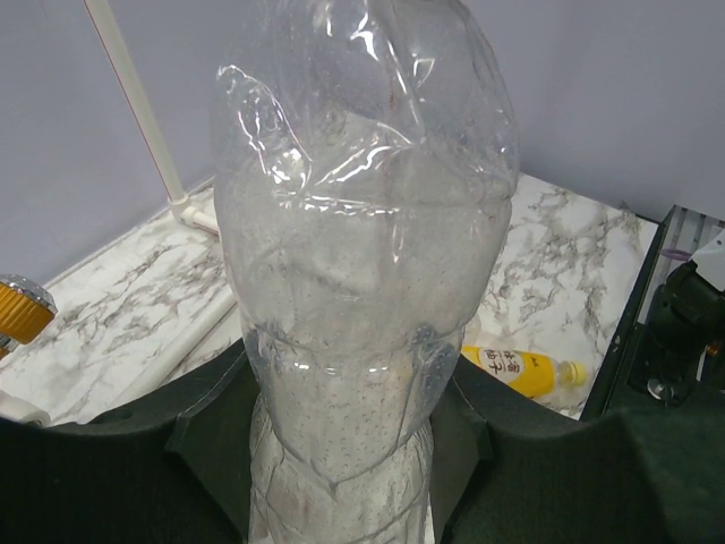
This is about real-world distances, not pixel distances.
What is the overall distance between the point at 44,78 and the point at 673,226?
37.90 inches

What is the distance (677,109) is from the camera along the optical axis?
2.249 feet

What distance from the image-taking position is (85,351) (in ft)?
1.902

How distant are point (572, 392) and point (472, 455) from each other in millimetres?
551

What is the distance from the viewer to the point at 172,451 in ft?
0.212

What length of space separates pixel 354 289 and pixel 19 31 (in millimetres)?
638

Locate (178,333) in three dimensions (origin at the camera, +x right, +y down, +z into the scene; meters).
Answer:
(-0.255, 0.076, 0.600)

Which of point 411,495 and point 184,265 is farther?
point 184,265

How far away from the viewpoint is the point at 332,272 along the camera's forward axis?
3.59 inches

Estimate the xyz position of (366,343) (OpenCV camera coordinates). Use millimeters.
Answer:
(0, 14, 96)

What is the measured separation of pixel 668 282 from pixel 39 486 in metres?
0.632

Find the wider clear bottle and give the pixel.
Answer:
(357, 283)

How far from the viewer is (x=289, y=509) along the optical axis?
4.20 inches

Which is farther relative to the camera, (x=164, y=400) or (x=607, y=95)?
(x=607, y=95)

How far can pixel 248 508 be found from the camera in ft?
0.352

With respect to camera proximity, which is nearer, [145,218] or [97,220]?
[97,220]

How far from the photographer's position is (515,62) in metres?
0.779

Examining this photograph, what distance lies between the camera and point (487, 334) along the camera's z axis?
0.605 m
